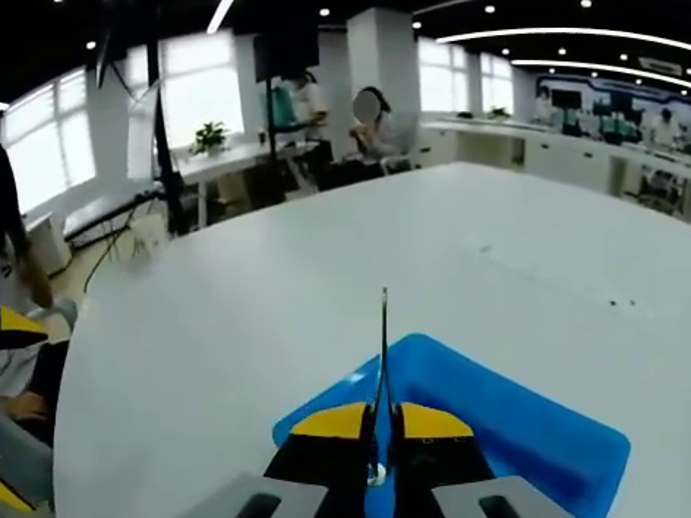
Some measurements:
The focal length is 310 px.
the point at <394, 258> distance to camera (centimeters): 41.6
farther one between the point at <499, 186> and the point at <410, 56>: point at <410, 56>
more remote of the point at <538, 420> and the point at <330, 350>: point at <330, 350>
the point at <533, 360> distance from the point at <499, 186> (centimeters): 59.0
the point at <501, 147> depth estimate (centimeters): 310.1
